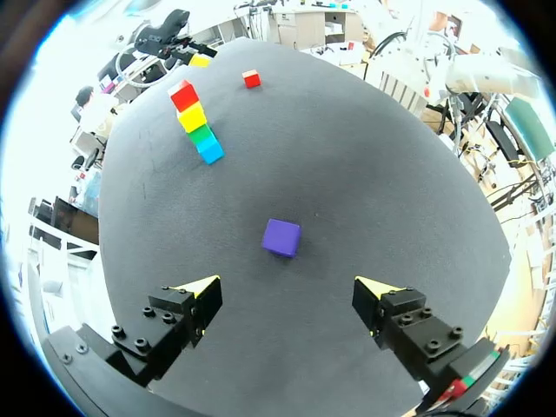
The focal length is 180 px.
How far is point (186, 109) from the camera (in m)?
0.175
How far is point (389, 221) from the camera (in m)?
0.194
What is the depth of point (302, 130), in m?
0.255
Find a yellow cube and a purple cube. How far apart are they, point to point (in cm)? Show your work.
Yellow cube: at (192, 117), depth ≈ 18.5 cm
Purple cube: at (281, 239), depth ≈ 17.2 cm
Offset in the image plane ≈ 18.3 cm
Depth offset = 18.5 − 17.2 = 1.3 cm
Distance = √(offset in the image plane² + depth offset²) = √(18.3² + 1.3²) = 18.3 cm
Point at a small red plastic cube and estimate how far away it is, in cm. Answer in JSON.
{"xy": [252, 78], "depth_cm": 29.9}
